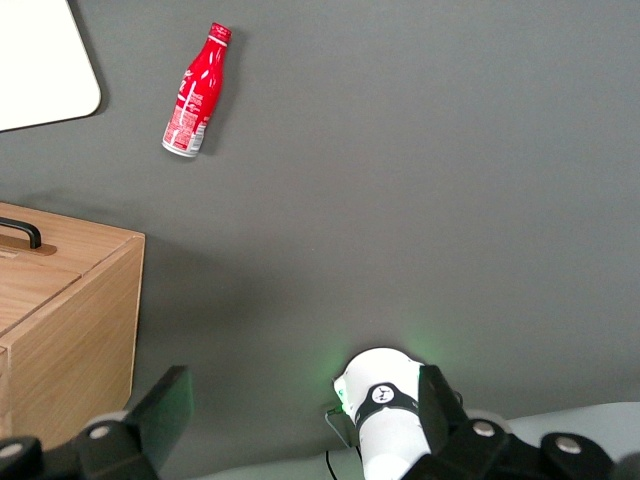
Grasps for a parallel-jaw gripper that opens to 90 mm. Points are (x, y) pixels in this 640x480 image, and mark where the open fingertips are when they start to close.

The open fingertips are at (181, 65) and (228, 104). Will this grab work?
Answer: Yes

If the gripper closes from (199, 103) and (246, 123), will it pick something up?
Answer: No

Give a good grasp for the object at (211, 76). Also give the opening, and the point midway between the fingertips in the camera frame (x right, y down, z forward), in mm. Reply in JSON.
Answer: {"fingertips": [[178, 80], [225, 102]], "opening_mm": 72, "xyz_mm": [-177, -216, 558]}

